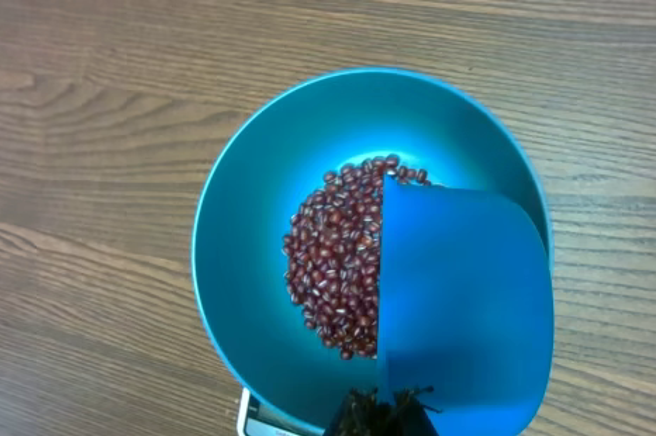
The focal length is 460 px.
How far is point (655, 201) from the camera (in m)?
0.279
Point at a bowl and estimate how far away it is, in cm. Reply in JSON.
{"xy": [251, 224], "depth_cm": 25.3}
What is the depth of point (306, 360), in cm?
25.3
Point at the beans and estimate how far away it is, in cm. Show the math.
Location: (334, 267)
Opposite edges: (318, 332), (371, 160)
Size in pixels = √((371 - 318)² + (332 - 160)²) = 180 px
Real size ≈ 10.4 cm
Distance = focal length × real size / size in pixels = 460 × 10.4 / 180 = 26.6 cm
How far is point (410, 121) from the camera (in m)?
0.241
